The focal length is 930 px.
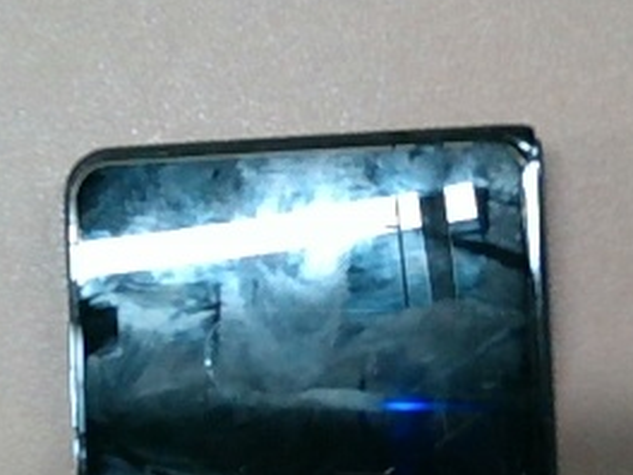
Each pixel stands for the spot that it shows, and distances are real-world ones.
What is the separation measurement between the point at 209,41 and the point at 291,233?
0.035 m

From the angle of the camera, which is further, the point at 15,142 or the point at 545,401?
the point at 15,142

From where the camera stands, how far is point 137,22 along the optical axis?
6.10 inches

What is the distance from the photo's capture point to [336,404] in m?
0.136

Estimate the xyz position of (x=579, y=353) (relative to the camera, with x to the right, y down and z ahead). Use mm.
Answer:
(41, 18, 141)

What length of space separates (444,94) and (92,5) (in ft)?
0.189

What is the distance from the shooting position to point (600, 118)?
0.145 m

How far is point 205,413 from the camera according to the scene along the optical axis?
13.8 centimetres

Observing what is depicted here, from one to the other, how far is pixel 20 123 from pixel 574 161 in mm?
88

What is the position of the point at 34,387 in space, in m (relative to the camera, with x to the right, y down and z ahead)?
(-0.045, 0.024, 0.151)

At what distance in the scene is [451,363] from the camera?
0.135 m

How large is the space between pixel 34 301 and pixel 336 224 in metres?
0.051

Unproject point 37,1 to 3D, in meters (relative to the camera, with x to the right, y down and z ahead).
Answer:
(-0.044, -0.037, 0.157)

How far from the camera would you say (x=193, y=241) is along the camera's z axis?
5.57 inches

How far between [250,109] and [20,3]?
0.133ft

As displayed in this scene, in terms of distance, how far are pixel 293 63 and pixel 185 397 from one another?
5.5cm

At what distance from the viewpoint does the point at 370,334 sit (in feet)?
0.450

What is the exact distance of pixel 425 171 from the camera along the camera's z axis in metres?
0.139

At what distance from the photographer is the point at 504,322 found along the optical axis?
135 mm
